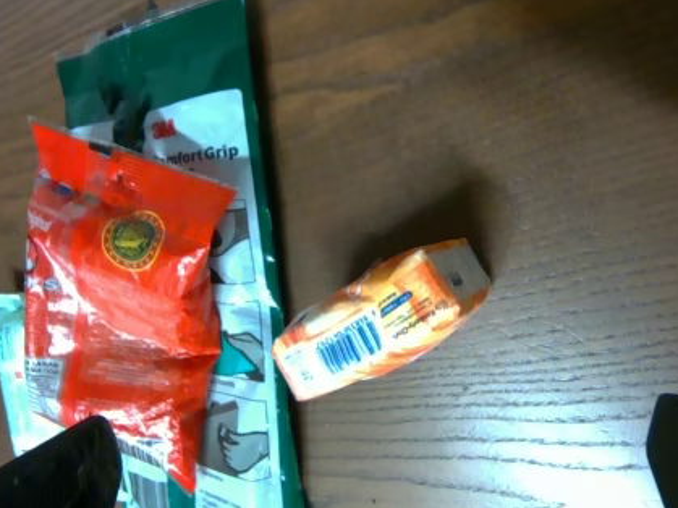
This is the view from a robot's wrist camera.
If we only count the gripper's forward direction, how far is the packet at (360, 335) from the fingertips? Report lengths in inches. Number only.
3
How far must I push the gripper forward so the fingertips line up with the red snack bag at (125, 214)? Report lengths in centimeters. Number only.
14
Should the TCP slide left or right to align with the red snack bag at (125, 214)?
left
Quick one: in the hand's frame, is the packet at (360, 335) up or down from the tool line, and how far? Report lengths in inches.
down 1
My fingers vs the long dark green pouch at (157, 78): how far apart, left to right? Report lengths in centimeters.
left 10
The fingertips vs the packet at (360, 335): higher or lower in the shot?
lower
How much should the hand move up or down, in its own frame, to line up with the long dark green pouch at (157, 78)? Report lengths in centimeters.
up 5
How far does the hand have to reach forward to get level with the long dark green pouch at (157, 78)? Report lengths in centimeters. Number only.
19
